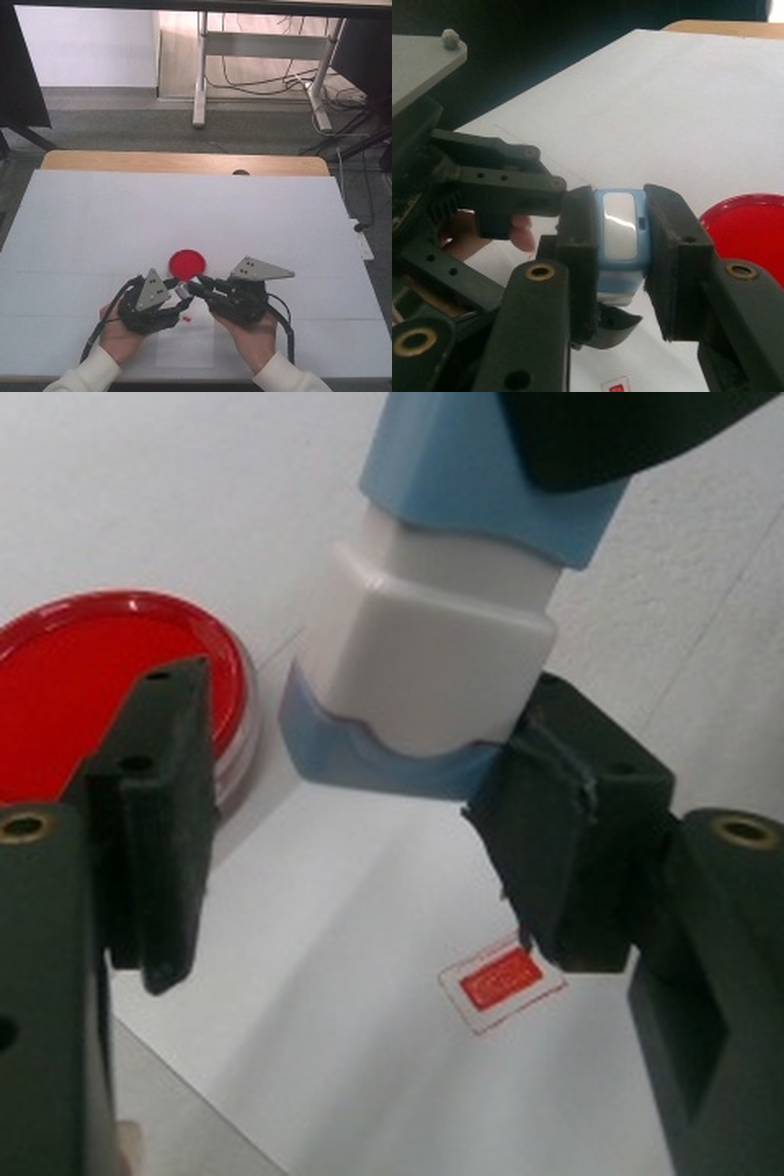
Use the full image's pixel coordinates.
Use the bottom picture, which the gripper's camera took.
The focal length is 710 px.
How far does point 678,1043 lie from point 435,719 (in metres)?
0.044

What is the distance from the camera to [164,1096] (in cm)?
12.6

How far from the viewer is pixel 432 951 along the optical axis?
146mm

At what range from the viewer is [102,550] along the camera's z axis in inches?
8.72

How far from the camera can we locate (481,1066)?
0.133 m

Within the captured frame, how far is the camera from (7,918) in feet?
0.193

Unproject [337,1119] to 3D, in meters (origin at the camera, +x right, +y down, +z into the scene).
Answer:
(-0.010, 0.060, 0.126)

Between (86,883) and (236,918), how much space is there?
0.084 meters

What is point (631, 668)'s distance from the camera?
0.646 ft

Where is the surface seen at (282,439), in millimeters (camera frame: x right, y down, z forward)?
(-42, -130, 263)

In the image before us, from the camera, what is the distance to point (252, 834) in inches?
6.30

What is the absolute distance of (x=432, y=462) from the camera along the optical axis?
6.9cm

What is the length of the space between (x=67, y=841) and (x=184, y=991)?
0.252ft

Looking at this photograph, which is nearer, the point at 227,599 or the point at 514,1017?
the point at 514,1017

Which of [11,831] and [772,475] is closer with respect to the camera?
[11,831]

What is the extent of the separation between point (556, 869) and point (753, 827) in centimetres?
2.1

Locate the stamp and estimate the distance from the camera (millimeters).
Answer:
(439, 638), 82 millimeters

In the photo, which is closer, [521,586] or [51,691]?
[521,586]
